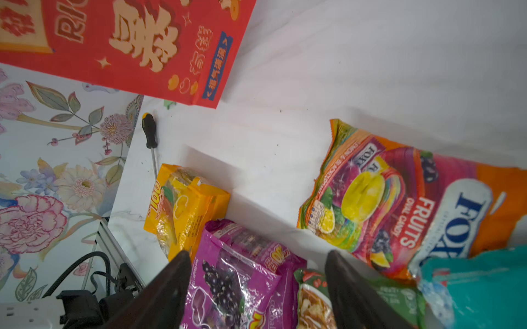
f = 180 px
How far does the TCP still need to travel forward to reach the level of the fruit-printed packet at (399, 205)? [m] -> around 0.070 m
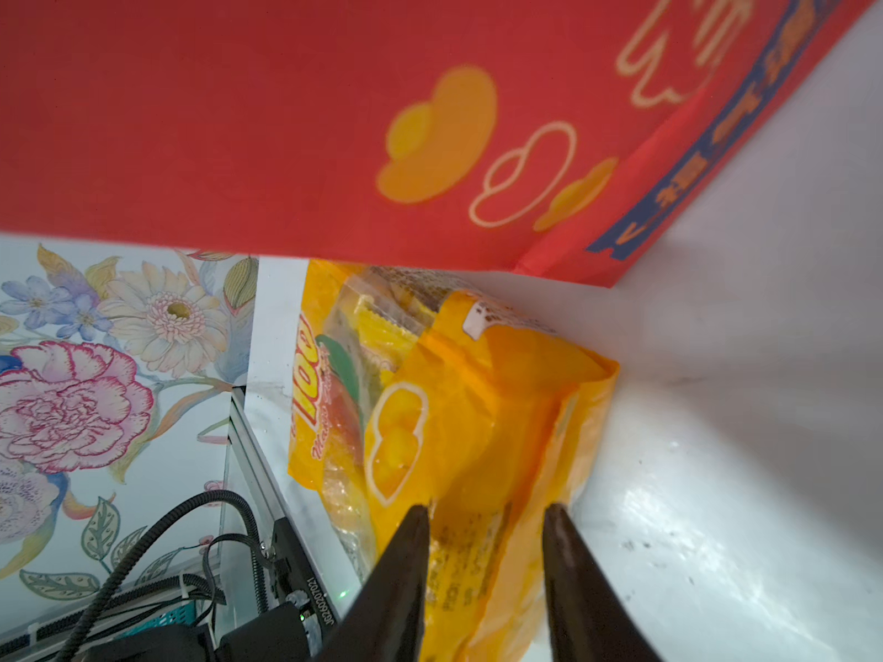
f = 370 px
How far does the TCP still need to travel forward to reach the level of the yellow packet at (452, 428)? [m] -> around 0.020 m
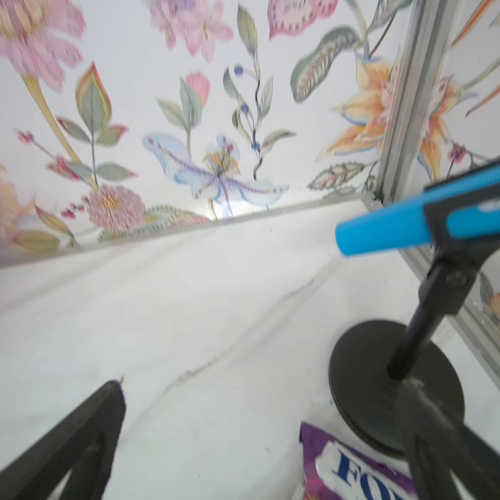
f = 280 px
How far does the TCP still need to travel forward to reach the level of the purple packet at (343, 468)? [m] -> around 0.044 m
